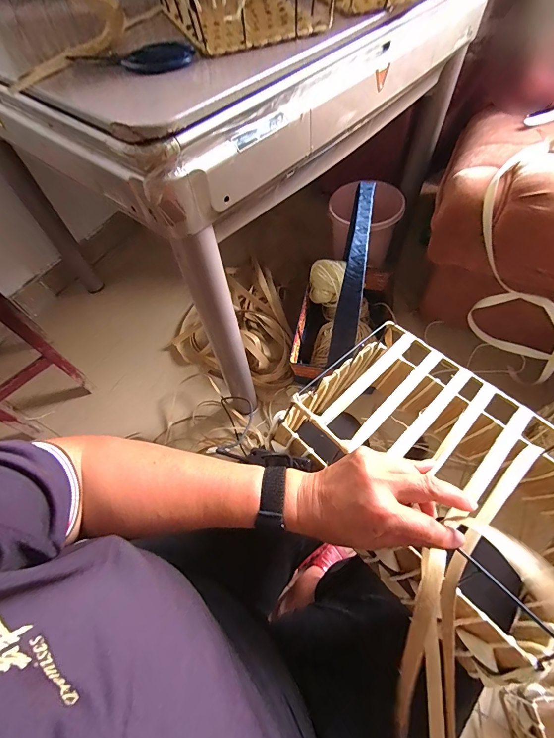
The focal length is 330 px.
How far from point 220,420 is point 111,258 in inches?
36.67

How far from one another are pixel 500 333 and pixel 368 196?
0.468m

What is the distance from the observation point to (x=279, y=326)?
3.699 feet

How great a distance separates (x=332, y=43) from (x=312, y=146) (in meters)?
0.122

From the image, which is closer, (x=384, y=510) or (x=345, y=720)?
(x=384, y=510)

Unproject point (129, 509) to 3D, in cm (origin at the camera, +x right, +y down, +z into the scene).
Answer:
(-13.0, 12.4, 29.3)

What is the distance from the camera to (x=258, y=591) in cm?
45.1

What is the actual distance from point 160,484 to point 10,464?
0.371ft

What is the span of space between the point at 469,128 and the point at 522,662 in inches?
46.50

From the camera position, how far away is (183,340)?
1168 mm

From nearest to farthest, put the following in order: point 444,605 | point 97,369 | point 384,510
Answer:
point 384,510, point 444,605, point 97,369

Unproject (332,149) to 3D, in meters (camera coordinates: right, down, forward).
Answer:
(0.106, -0.420, 0.635)

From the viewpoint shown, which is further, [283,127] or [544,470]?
[283,127]

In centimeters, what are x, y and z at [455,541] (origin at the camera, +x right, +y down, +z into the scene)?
(14.6, 14.1, 27.2)

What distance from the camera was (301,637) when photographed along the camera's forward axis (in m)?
0.424

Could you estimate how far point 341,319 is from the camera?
2.298ft

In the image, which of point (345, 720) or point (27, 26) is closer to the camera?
point (345, 720)

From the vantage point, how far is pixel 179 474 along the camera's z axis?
12.08 inches

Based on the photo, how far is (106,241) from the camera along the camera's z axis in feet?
4.740

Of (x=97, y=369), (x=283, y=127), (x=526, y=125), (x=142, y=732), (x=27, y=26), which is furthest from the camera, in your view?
(x=97, y=369)

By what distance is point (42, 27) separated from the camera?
2.338 feet

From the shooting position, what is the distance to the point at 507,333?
81.9 centimetres

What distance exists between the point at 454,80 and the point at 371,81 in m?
0.493
